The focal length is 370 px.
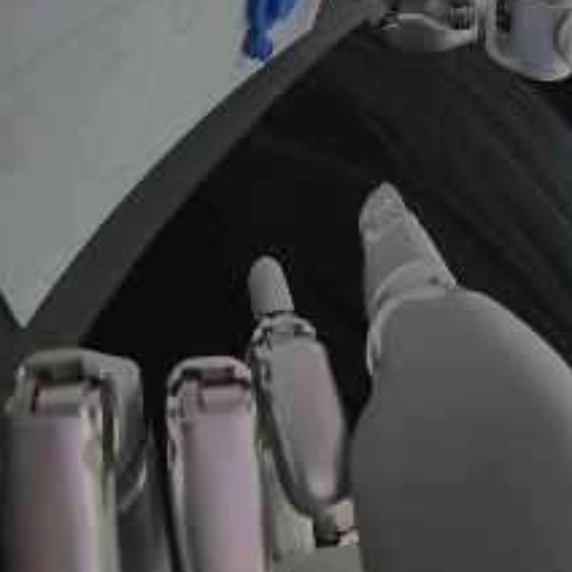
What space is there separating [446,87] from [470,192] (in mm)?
583

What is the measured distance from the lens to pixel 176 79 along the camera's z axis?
22.1 centimetres

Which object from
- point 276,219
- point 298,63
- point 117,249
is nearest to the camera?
point 117,249

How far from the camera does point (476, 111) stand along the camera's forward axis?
4.557 ft

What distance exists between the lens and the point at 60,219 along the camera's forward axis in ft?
0.577

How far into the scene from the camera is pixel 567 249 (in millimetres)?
1175

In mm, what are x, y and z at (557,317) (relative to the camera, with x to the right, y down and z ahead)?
(830, 61, 907)

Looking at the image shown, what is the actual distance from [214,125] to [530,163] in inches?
64.59

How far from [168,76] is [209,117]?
102mm

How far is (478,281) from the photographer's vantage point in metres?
0.824

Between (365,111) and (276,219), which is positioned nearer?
(276,219)

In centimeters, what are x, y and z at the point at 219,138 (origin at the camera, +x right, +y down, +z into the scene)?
(-6.9, -11.9, 36.3)

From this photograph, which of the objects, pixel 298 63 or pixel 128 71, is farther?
pixel 298 63

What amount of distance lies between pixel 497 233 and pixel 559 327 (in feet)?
1.024

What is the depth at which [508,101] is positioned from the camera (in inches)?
68.31

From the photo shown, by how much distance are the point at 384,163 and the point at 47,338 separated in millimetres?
851

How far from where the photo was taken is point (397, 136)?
3.284ft

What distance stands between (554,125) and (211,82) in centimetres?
276.2

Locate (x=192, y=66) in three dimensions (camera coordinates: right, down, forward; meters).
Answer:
(-0.066, -0.117, 0.231)

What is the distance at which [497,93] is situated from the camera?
5.615ft

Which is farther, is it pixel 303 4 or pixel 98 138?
pixel 303 4

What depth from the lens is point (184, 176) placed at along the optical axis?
1.068 feet

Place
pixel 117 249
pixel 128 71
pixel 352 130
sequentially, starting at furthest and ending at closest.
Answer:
1. pixel 352 130
2. pixel 117 249
3. pixel 128 71
